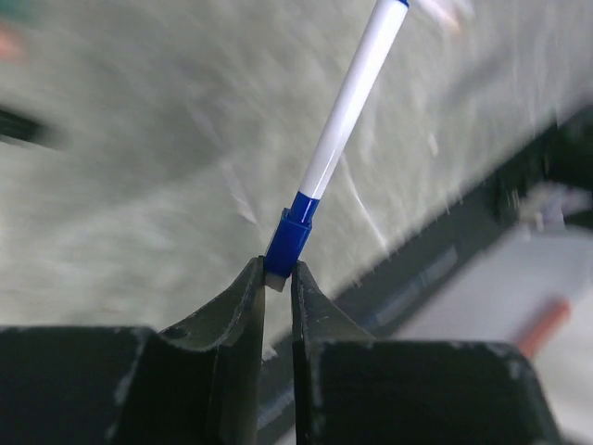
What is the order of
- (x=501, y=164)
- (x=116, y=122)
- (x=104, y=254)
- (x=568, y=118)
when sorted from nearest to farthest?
(x=116, y=122) < (x=104, y=254) < (x=501, y=164) < (x=568, y=118)

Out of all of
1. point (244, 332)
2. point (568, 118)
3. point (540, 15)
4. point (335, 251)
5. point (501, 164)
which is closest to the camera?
point (244, 332)

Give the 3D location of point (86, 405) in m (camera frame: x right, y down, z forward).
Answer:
(-0.017, 0.015, 0.030)

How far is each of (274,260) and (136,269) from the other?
4.25 inches

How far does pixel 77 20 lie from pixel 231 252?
0.144m

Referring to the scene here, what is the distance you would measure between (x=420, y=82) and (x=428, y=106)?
0.075 feet

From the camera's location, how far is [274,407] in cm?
32.4

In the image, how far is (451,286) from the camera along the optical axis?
42.5 centimetres

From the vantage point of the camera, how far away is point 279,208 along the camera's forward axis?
245 millimetres

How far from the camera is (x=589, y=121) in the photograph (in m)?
0.433

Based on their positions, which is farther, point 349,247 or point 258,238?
point 349,247

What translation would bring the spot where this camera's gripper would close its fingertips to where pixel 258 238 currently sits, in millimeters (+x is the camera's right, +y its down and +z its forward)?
(-19, -8, 96)

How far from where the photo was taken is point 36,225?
6.67 inches

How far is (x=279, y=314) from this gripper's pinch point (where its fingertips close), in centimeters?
14.7

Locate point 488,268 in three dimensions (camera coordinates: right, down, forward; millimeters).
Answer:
(248, 56, 462)

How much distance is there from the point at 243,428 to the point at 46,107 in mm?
153

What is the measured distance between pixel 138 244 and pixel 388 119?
0.632ft

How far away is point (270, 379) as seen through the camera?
307 mm

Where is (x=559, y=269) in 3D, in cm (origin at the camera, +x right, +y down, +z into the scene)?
(44.4, 7.5, 60.4)

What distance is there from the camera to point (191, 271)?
8.91 inches

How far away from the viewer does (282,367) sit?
31.0 cm

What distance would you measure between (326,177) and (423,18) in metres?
0.189

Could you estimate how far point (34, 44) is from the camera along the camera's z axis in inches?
5.69

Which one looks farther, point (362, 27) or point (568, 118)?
point (568, 118)

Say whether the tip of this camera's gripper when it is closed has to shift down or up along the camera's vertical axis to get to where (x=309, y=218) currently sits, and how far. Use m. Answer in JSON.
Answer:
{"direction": "up", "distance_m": 0.020}

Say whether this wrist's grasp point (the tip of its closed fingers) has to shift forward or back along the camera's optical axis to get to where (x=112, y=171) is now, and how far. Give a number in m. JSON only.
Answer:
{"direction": "forward", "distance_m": 0.030}

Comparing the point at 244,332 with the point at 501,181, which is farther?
the point at 501,181
